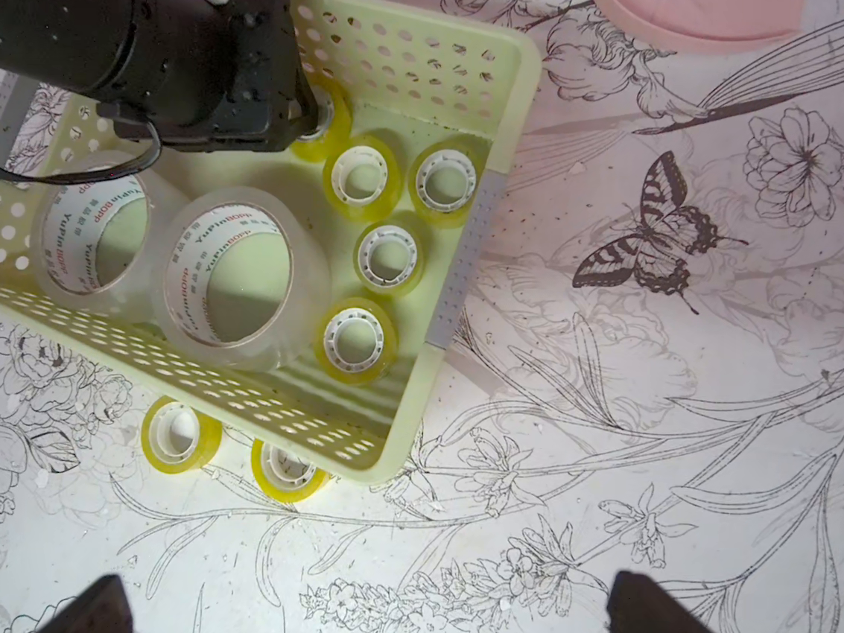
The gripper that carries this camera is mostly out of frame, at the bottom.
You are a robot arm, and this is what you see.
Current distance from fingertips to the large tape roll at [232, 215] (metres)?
About 0.258 metres straight-line.
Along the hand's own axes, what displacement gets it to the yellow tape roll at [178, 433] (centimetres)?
You'd move 12.9 centimetres to the left, 12.2 centimetres down and 20.3 centimetres forward.
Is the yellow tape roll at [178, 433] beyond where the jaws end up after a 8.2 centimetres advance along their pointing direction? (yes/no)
yes
